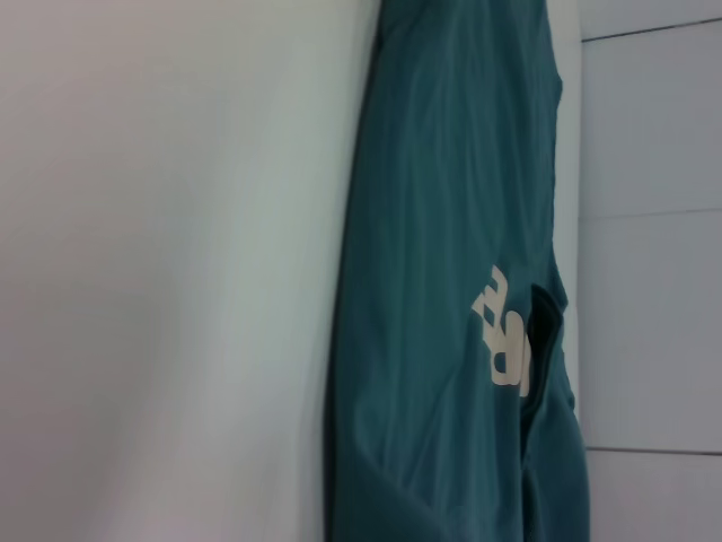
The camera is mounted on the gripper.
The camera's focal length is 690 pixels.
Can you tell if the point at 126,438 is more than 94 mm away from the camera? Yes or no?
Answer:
yes
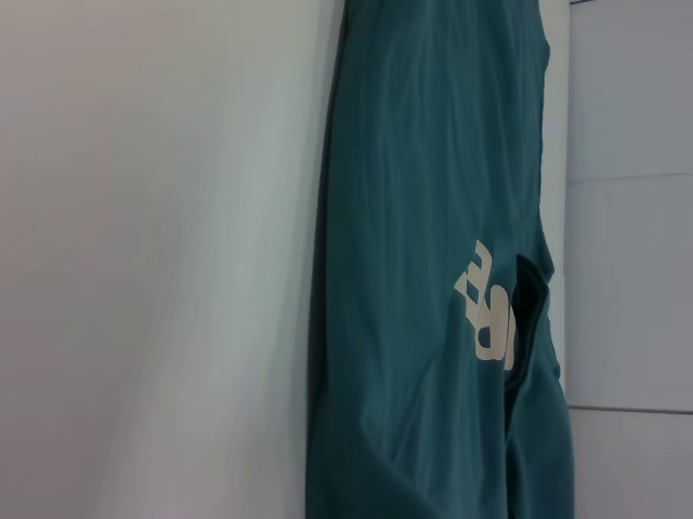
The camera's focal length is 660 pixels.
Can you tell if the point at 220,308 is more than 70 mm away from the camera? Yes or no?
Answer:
yes
